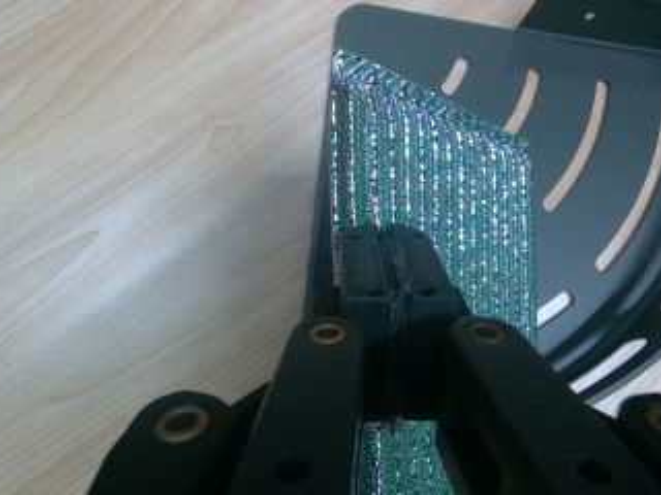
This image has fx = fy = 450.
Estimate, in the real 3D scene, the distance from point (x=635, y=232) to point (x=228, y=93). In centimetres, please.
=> 22.2 cm
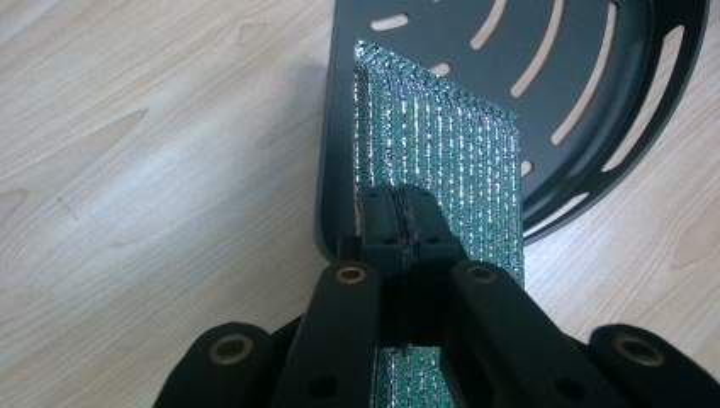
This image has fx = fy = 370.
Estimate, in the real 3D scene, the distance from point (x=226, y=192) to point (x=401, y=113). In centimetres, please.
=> 11.4 cm
